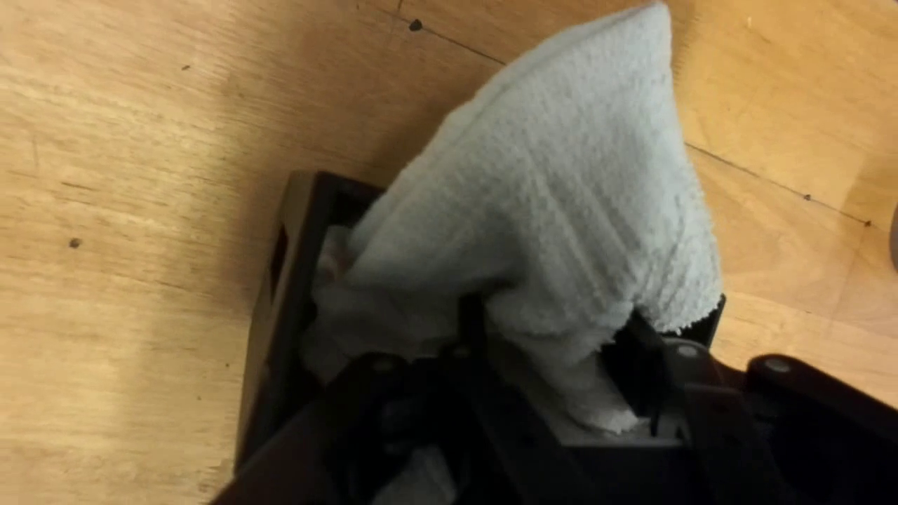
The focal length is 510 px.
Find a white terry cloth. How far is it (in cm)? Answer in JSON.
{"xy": [541, 212], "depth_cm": 12.6}
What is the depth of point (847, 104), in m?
0.351
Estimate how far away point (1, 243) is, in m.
0.210
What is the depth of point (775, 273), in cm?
35.8
